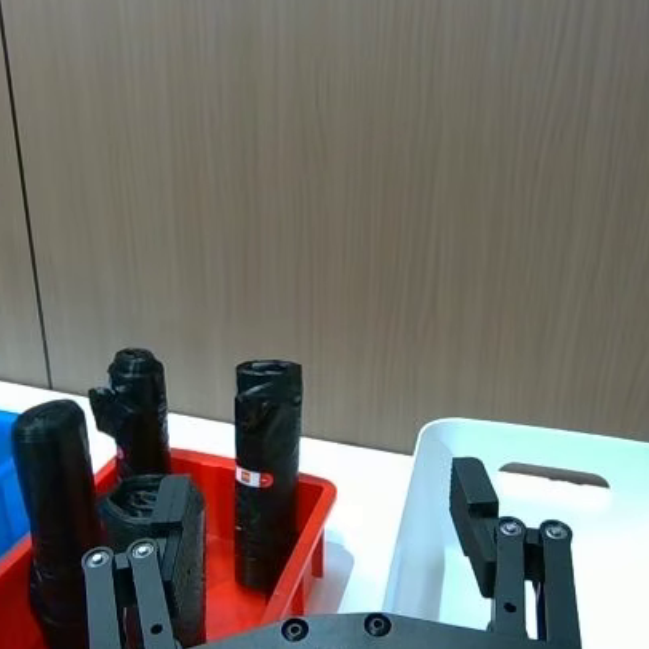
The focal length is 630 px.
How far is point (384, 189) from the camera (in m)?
0.56
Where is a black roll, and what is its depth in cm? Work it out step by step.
Position in the image: (267, 403)
Opposite edges: (235, 477), (296, 477)
Apparent span = 296 - 235 = 61 px
Actual span ≈ 4.2 cm
Distance = focal length * actual span / apparent span = 630 * 4.2 / 61 = 43.4 cm
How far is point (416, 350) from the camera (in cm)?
59.3
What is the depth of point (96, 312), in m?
0.69
